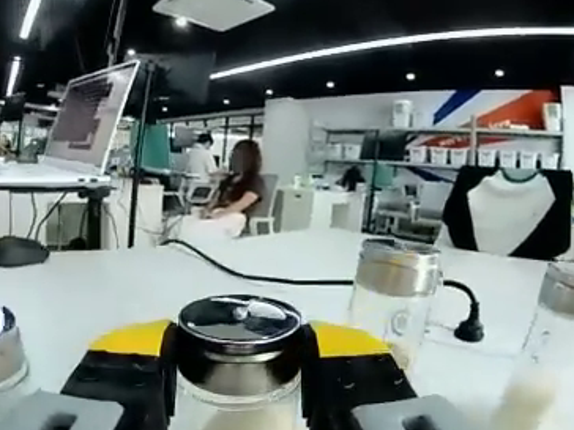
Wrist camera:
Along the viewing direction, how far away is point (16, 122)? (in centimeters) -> 293.9 centimeters.
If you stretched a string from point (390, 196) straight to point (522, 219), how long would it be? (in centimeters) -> 393.9 centimeters.
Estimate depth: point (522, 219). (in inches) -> 31.6 inches.
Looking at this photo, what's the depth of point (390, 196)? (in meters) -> 4.649 meters.
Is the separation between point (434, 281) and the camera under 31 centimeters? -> Yes.
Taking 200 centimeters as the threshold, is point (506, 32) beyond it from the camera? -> Yes.
